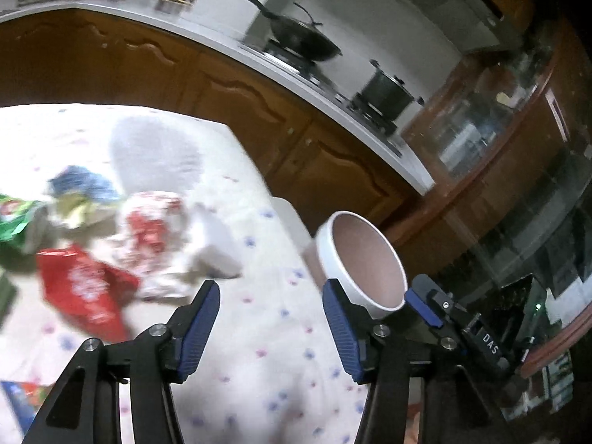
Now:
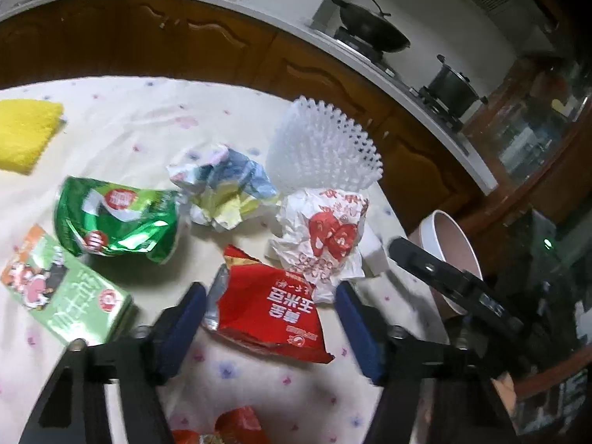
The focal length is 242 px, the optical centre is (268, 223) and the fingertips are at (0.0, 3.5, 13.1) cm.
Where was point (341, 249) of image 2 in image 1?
[151, 244]
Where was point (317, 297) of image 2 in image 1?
[143, 290]
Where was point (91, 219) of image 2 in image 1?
out of view
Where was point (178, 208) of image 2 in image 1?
[34, 212]
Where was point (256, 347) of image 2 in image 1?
[80, 322]
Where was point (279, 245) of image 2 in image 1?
[110, 242]
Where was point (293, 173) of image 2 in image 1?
[131, 180]
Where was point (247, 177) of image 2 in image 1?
[87, 187]
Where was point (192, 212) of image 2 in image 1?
[50, 216]
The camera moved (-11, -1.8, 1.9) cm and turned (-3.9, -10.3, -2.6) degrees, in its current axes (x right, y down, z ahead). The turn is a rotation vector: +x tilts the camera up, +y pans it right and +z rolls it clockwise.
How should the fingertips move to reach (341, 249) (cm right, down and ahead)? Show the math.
In image 1: (151, 244)
Lens distortion: too large to triangulate
Estimated depth ~ 16.7 cm
Right of the camera ~ 5.2 cm
Down from the camera ~ 1.9 cm
Offset = (right, down, depth) - fingertips = (5.2, 1.9, 16.7) - (0.0, 3.5, 13.1) = (5.2, -1.6, 3.6) cm
Would closing now pinch that exact spot? no
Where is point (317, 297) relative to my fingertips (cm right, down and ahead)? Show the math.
In image 1: (143, 290)
Lens distortion: too large to triangulate
Estimated depth ~ 18.0 cm
Right of the camera ~ 3.8 cm
Down from the camera ~ 5.9 cm
Offset = (right, down, depth) - fingertips = (3.8, 5.9, 18.0) - (0.0, 3.5, 13.1) = (3.8, 2.4, 4.9) cm
Would closing now pinch that exact spot? no
